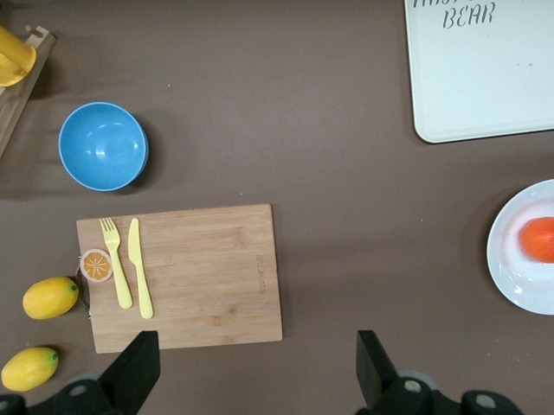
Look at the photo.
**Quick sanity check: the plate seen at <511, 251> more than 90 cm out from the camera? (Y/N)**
N

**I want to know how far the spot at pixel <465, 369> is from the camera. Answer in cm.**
58.8

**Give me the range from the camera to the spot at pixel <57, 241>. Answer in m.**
0.576

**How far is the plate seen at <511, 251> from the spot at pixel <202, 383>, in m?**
0.582

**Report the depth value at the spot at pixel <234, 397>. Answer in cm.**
59.9

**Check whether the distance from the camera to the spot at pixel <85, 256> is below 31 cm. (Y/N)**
N

